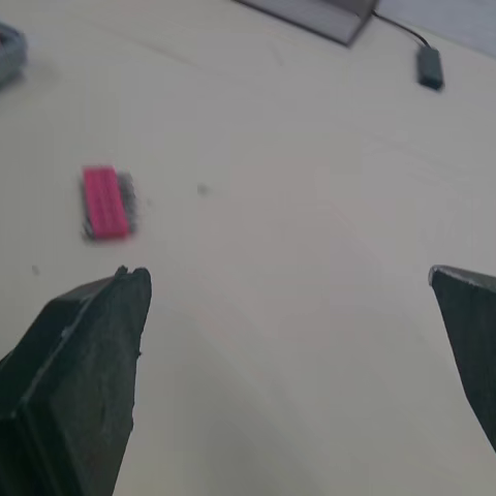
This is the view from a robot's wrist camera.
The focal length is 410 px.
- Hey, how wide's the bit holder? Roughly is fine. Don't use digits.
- three centimetres
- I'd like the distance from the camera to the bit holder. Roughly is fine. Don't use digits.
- twenty-two centimetres
